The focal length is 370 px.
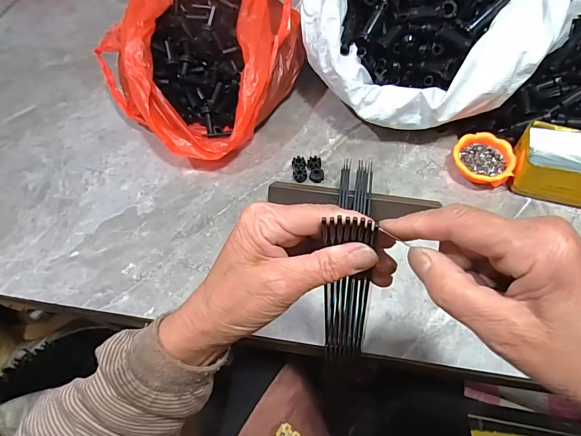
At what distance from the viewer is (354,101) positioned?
1.580 ft

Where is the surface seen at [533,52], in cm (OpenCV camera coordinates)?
(29.7, -20.2, 42.7)

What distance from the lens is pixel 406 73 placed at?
1.643ft

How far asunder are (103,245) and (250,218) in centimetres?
34.3

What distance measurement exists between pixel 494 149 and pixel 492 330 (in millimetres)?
395

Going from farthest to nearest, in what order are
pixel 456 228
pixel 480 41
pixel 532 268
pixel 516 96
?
1. pixel 516 96
2. pixel 480 41
3. pixel 456 228
4. pixel 532 268

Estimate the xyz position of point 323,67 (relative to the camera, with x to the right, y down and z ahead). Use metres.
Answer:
(0.045, -0.203, 0.500)

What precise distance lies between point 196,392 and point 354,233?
0.167 metres

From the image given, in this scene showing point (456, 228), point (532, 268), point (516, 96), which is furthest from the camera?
point (516, 96)

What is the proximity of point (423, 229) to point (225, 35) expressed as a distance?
50.1 cm

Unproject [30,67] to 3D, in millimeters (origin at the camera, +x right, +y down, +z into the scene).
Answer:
(-460, -269, 710)

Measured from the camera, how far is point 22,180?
1.876 ft

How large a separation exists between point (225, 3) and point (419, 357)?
576 mm

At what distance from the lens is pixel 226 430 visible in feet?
1.858

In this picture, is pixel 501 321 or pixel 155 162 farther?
pixel 155 162

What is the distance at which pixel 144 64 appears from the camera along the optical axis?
0.527 metres

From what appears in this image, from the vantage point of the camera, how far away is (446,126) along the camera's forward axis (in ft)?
1.701

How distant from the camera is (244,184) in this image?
520 mm

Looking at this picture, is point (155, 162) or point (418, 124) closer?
point (418, 124)

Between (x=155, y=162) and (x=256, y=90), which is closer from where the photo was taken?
(x=256, y=90)

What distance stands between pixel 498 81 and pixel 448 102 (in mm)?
64

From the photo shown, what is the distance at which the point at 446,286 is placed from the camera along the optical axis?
7.12 inches

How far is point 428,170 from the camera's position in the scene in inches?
19.59
